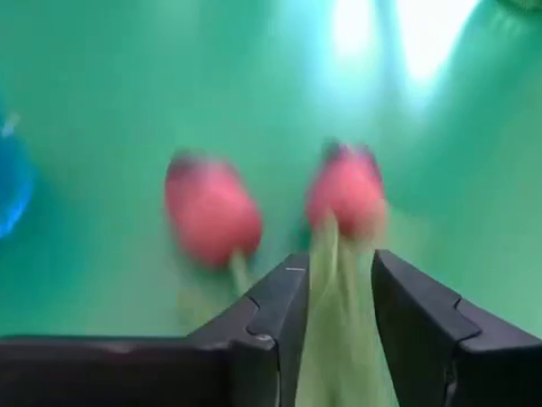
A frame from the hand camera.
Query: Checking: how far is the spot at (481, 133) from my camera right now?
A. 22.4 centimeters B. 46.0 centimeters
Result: A. 22.4 centimeters
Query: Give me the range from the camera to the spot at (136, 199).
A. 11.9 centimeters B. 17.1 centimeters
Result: B. 17.1 centimeters
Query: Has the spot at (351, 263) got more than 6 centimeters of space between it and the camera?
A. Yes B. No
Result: A. Yes
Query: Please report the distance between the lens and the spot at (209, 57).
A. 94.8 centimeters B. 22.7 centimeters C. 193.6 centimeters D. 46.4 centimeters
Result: B. 22.7 centimeters
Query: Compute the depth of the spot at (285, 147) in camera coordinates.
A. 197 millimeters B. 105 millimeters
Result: A. 197 millimeters
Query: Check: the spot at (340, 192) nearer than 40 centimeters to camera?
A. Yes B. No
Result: A. Yes
